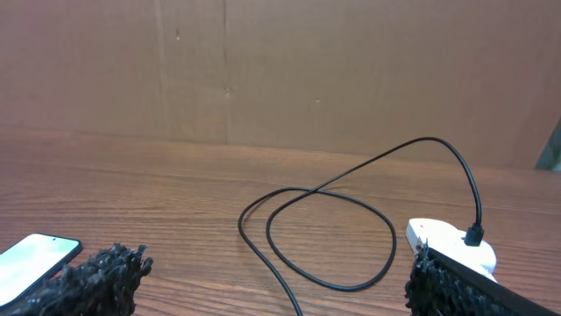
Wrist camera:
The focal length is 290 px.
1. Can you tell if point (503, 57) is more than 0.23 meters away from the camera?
Yes.
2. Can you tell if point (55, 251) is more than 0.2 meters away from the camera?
Yes.
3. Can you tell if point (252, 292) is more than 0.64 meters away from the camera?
No.
